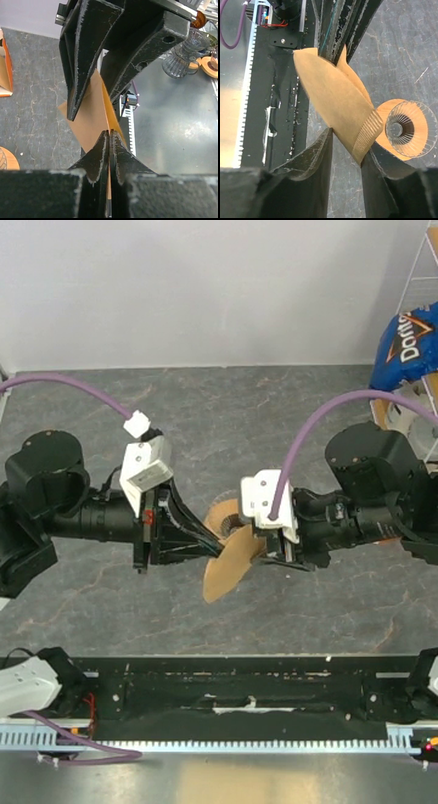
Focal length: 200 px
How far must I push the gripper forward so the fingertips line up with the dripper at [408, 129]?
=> 13.2 centimeters
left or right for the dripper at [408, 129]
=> Right
